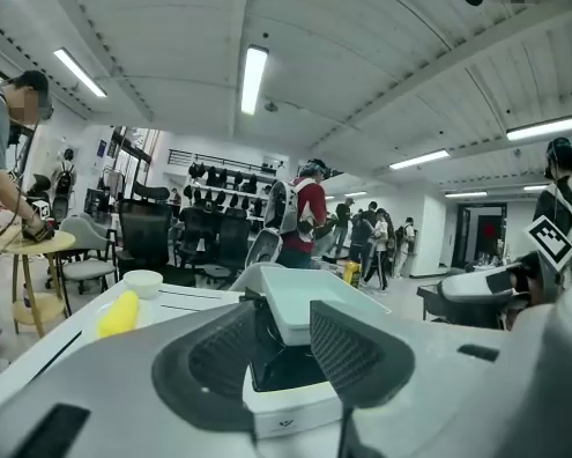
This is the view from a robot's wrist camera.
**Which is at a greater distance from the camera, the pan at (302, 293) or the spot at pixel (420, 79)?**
The spot at pixel (420, 79)

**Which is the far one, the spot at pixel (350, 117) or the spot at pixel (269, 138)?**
The spot at pixel (269, 138)

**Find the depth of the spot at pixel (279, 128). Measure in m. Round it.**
3.2 m

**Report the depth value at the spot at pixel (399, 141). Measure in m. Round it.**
2.7 m

